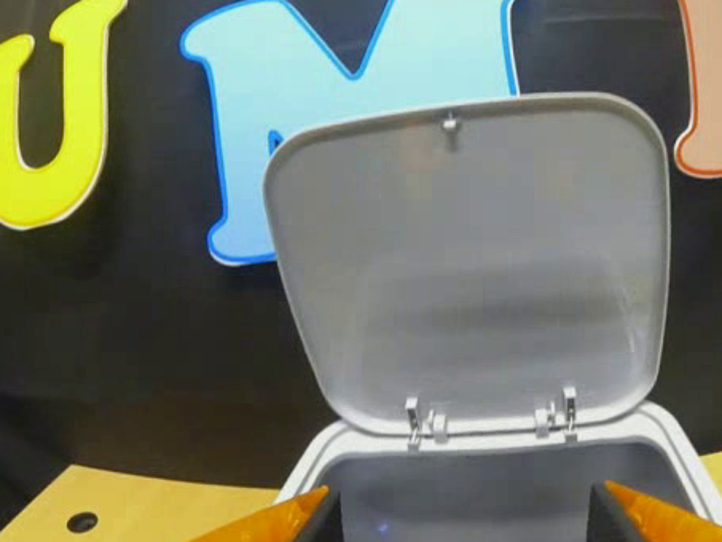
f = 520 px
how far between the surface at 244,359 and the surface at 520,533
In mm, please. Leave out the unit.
358
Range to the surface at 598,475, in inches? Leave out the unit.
9.7
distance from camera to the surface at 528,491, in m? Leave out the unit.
0.262
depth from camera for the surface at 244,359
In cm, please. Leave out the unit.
54.4
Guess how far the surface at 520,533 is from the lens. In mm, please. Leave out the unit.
278
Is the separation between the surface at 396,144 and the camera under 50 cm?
Yes.
